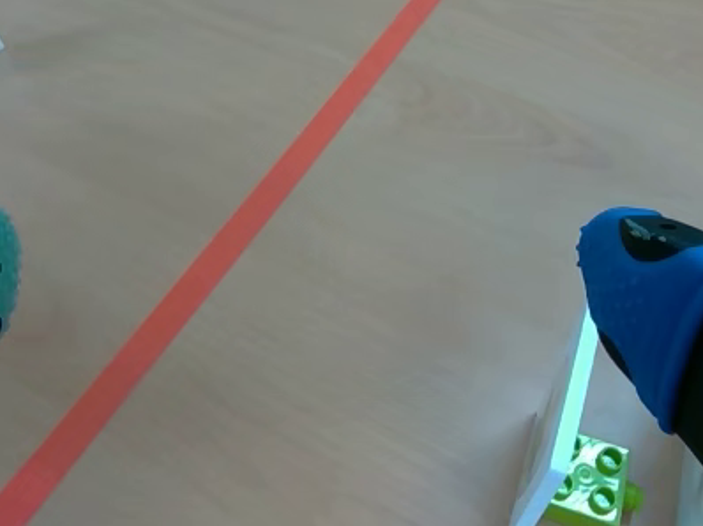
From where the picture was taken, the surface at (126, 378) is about 342 mm away.
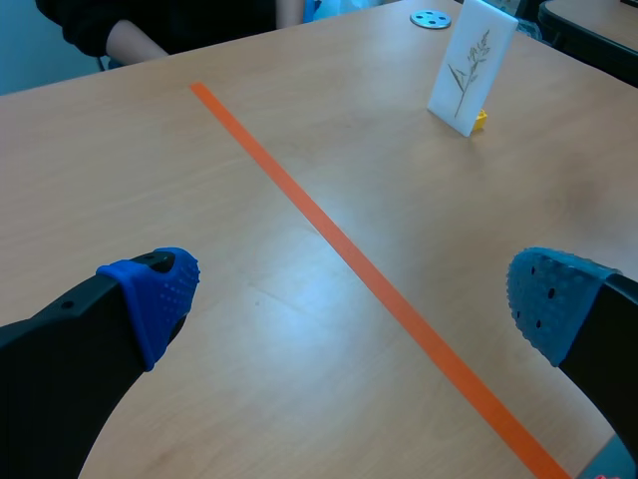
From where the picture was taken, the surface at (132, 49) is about 759 mm away.
